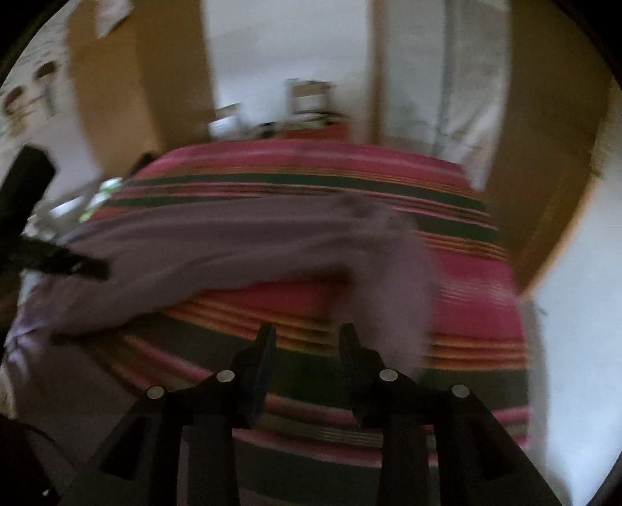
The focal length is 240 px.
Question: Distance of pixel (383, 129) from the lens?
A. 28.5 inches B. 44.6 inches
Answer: B.

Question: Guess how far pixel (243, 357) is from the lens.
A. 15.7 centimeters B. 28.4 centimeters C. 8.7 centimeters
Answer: C.

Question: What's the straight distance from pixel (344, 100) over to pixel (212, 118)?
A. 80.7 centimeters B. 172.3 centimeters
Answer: A.

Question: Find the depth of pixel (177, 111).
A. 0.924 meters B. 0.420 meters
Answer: A.

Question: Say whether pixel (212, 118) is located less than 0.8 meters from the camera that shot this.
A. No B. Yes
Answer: A.

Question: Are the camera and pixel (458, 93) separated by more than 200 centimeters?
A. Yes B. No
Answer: B.

